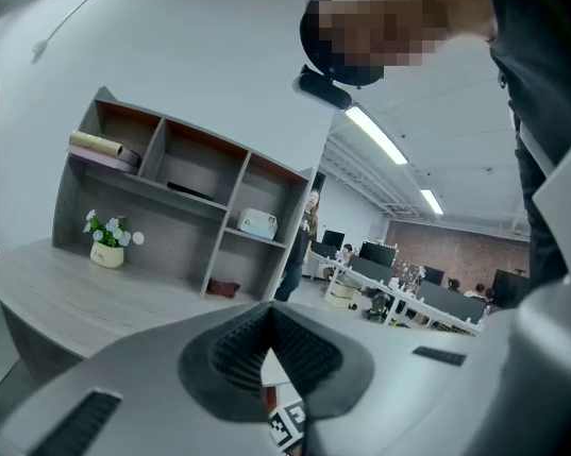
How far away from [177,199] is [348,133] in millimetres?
2896

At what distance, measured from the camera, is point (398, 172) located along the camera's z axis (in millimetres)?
3051

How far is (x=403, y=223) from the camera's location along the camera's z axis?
5.080 metres

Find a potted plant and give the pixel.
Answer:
[107,241]

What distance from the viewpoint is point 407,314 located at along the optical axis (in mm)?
3101

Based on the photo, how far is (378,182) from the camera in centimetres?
364.6

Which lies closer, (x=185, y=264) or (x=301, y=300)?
(x=185, y=264)

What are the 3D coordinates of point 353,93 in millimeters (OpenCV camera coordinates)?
(912, -1716, 1626)

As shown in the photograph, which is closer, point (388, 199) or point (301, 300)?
point (301, 300)

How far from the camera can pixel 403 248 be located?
4.847m

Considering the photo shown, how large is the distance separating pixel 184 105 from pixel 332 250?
3.316 m

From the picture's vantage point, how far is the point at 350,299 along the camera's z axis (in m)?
2.909

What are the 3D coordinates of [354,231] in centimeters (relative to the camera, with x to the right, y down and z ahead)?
(214.2, 10.1, 481.7)

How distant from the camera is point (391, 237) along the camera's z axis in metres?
5.323

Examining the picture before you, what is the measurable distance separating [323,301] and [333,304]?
0.193 m

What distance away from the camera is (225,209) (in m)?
0.487

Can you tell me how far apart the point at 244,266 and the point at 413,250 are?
19.220ft

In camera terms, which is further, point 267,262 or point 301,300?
point 301,300
